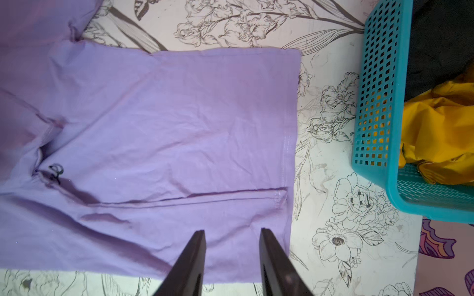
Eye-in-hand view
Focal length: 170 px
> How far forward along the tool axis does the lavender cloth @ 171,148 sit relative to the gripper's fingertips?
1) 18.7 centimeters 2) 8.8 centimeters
1) 18.7 centimeters
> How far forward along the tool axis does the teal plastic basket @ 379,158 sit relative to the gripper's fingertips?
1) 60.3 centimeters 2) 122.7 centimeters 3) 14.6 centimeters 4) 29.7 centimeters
3) 14.6 centimeters
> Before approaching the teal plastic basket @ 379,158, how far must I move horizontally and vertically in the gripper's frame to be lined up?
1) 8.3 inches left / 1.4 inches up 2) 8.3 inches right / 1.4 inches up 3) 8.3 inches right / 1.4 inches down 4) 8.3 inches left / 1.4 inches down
3) 8.3 inches right / 1.4 inches down
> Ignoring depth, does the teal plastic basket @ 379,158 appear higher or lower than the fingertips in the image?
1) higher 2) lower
1) higher
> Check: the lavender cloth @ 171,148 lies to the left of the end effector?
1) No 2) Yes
2) Yes
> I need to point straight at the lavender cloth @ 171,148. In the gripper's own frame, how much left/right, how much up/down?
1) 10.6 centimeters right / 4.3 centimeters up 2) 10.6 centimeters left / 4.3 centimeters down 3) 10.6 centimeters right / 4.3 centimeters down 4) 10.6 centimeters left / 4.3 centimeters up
2) 10.6 centimeters left / 4.3 centimeters down
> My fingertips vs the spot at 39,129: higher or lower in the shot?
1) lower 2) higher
1) lower
